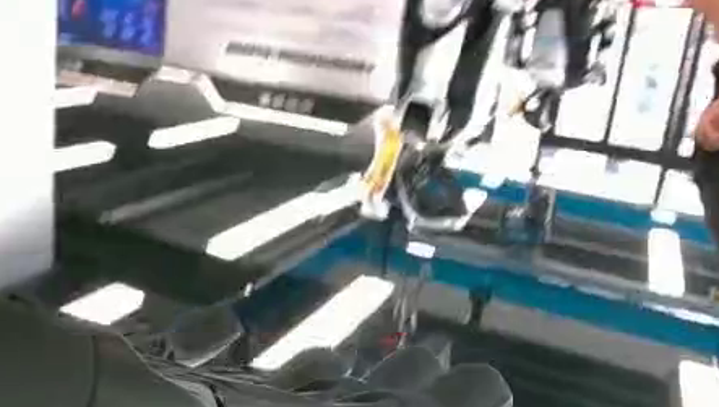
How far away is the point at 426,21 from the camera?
169.8cm

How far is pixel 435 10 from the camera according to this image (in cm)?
167.6

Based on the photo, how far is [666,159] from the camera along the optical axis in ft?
24.891

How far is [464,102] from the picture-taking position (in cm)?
186.7

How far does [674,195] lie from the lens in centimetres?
765.8

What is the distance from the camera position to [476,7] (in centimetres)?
181.7

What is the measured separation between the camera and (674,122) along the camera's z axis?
24.484 ft
